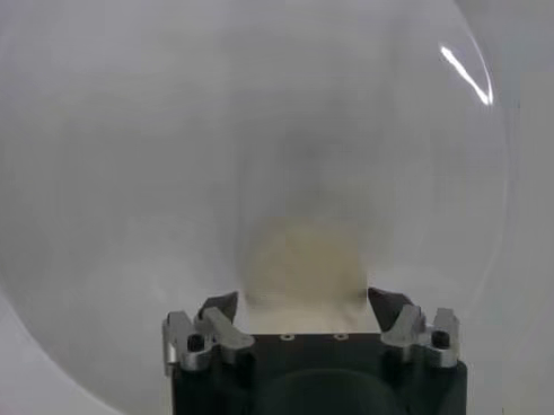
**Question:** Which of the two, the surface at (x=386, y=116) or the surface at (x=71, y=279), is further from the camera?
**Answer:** the surface at (x=386, y=116)

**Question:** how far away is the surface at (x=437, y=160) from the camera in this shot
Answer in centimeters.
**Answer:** about 26.0 centimetres

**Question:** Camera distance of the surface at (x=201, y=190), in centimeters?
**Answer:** about 23.0 centimetres

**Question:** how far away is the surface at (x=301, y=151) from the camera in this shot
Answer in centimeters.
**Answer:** about 24.3 centimetres

